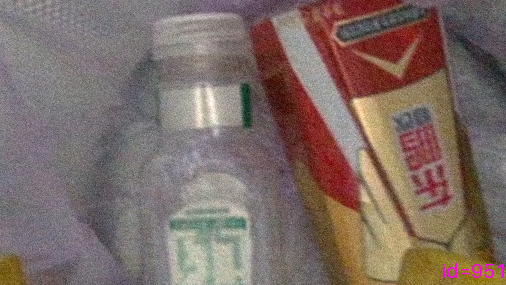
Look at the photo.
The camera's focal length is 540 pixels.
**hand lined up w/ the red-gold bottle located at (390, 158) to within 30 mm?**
nope

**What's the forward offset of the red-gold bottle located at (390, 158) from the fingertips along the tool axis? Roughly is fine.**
88 mm

